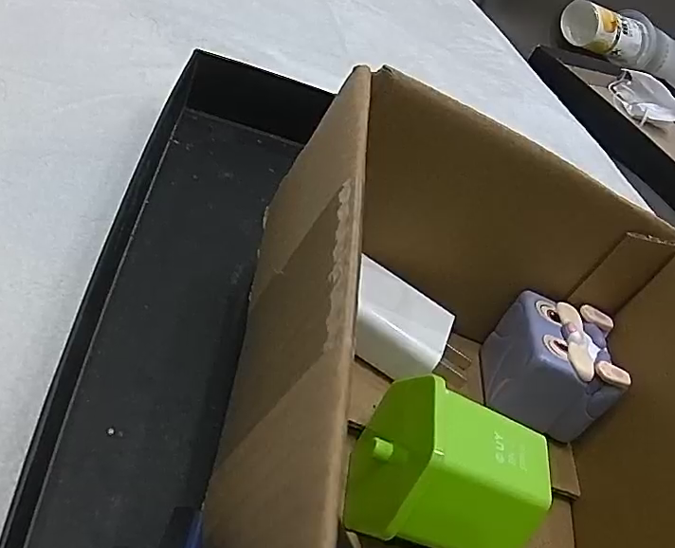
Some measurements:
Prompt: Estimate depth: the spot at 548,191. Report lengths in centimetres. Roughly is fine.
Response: 26

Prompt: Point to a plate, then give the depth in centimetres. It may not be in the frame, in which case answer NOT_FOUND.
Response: NOT_FOUND

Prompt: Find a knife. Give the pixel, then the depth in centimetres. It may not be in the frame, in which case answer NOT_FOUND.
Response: NOT_FOUND

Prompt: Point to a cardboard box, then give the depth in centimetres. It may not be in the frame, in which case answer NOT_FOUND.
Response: 456,181, 26 centimetres

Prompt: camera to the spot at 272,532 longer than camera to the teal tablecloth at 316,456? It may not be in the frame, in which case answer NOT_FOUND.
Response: NOT_FOUND

